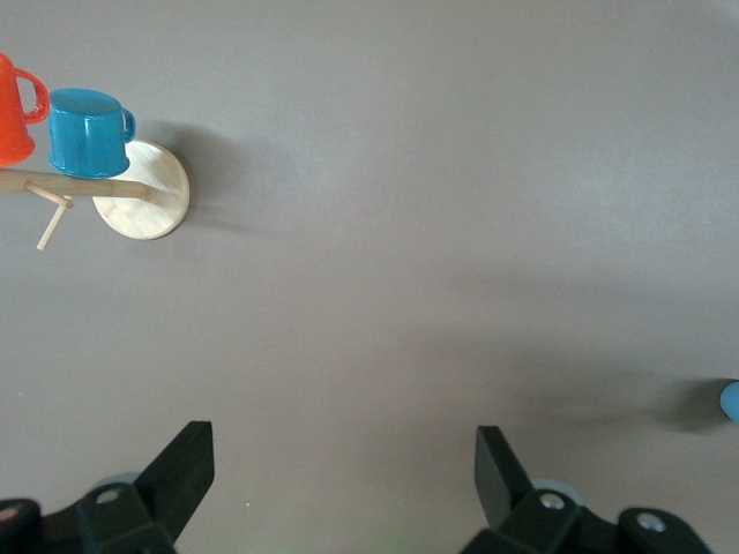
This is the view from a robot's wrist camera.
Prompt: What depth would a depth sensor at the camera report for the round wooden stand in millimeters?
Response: ~579 millimetres

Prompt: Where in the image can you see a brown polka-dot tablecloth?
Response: brown polka-dot tablecloth not visible

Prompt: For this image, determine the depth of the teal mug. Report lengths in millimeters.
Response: ~440 millimetres

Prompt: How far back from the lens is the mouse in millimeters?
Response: not in frame

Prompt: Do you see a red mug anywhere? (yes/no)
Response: yes

